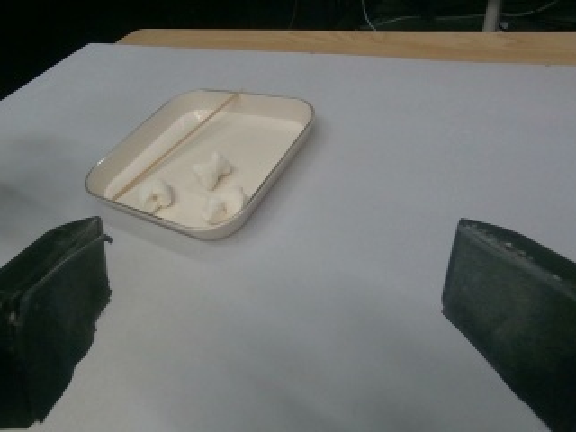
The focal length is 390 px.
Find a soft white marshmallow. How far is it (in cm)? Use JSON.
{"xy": [155, 191], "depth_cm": 28.6}
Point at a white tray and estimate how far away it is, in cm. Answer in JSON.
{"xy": [256, 132], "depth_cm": 32.6}
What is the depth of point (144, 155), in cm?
34.6
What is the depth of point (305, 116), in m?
0.31
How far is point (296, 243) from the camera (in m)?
0.24
